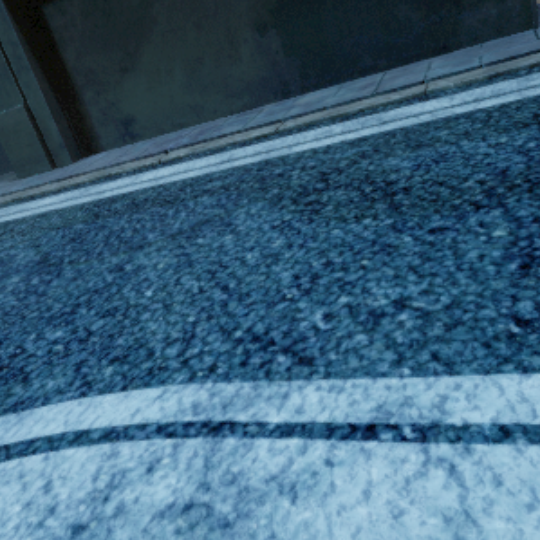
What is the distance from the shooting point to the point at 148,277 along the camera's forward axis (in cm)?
298

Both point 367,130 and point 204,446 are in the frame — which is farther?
point 367,130

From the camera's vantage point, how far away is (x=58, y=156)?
23.5 ft

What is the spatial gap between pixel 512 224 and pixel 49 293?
2370mm

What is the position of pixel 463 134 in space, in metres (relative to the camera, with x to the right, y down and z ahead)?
(1.09, -0.77, 3.56)

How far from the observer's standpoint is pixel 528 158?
293 cm

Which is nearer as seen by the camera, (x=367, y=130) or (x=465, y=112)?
(x=465, y=112)

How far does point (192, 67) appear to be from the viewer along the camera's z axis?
6.44 metres

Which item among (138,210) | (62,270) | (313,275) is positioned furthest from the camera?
(138,210)

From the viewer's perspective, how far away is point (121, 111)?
22.7ft

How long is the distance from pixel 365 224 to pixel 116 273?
1383 mm

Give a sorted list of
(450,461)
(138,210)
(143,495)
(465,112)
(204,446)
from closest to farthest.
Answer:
(450,461) → (143,495) → (204,446) → (465,112) → (138,210)

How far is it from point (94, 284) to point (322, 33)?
398cm

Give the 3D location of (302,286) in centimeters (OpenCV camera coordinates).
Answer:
(12, 7, 239)

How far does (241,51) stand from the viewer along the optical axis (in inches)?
245

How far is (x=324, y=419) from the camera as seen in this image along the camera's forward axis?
162cm

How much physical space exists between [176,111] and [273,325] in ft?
16.8

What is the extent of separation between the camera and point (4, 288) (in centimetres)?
356

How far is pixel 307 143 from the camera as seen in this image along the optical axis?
14.8ft

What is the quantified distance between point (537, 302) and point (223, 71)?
5.22m

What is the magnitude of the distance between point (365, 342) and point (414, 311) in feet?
0.70

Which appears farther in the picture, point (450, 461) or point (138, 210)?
point (138, 210)

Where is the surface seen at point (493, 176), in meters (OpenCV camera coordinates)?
(1.01, -0.43, 2.86)
